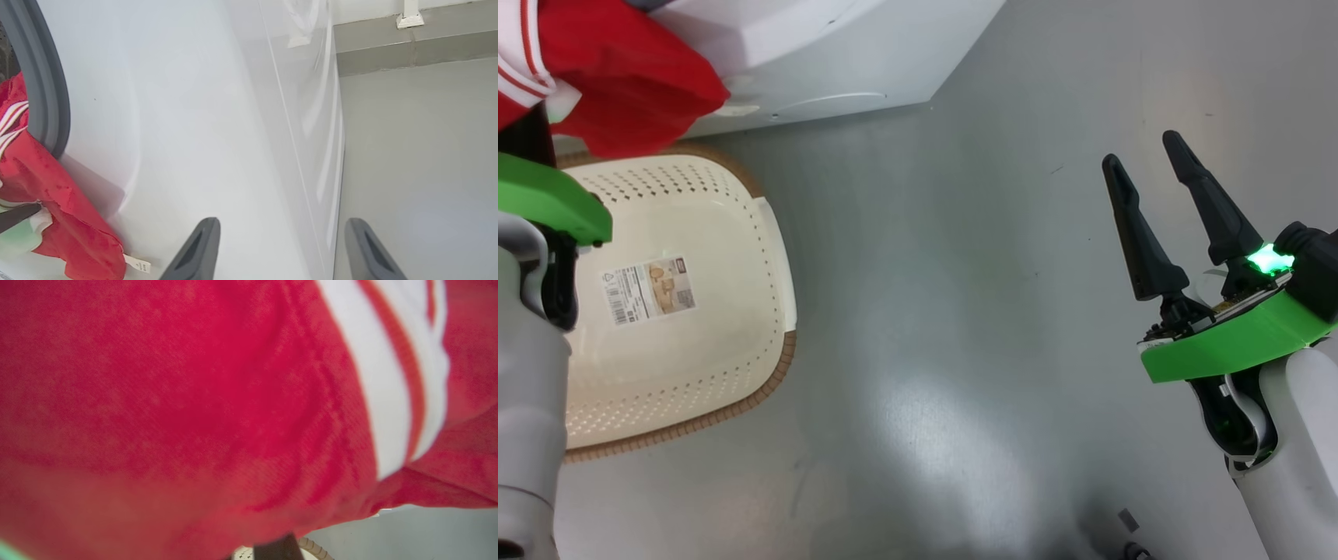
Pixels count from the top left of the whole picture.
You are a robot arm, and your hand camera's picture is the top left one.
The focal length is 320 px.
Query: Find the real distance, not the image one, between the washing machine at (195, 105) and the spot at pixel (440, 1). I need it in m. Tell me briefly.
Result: Best guess: 0.950 metres.
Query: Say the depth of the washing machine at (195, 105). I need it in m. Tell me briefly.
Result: It's 0.189 metres away.
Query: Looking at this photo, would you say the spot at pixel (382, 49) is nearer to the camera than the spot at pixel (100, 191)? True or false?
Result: false
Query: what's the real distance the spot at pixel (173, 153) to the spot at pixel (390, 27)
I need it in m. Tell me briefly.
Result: ~0.830 metres
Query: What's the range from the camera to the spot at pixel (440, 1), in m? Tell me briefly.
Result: Around 0.865 metres.
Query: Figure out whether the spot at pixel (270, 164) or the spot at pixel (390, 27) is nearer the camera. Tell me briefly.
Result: The spot at pixel (270, 164) sits closer.
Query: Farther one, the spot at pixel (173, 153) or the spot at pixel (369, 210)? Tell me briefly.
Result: The spot at pixel (369, 210).
